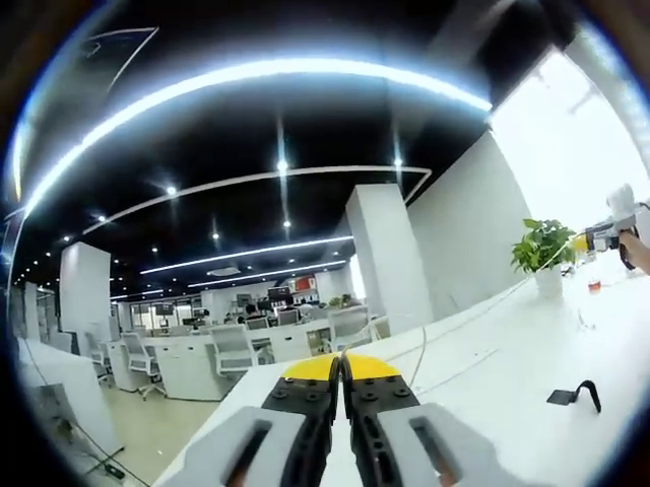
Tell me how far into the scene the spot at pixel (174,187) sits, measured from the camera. 230.6 centimeters
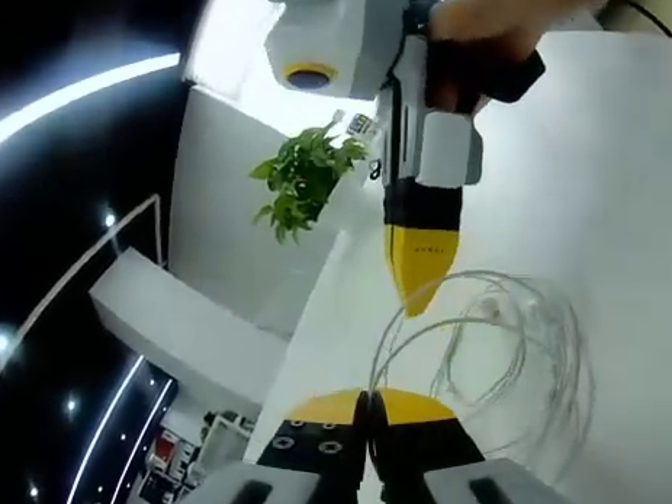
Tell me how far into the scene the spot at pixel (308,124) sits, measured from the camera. 212.7 centimeters
